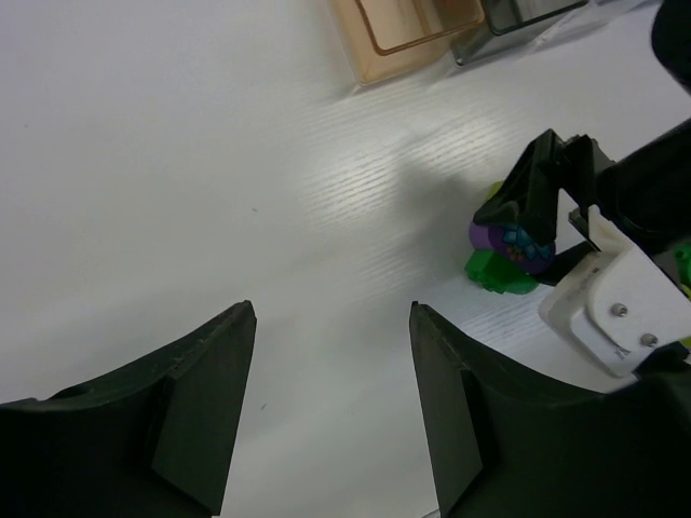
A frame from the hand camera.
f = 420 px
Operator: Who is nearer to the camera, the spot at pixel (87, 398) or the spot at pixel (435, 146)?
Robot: the spot at pixel (87, 398)
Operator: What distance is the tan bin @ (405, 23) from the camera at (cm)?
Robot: 33.5 cm
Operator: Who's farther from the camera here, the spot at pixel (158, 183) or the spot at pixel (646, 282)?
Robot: the spot at pixel (158, 183)
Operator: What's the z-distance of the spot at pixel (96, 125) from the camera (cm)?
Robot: 30.1 cm
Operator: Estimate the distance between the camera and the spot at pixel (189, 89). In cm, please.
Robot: 31.0 cm
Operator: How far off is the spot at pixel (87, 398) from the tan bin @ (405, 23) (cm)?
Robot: 35.1 cm
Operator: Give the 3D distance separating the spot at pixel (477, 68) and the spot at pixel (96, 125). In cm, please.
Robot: 29.7 cm
